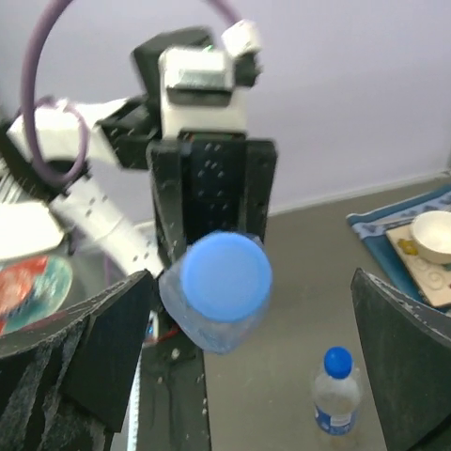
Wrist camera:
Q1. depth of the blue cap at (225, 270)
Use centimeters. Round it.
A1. 13

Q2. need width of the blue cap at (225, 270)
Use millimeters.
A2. 33

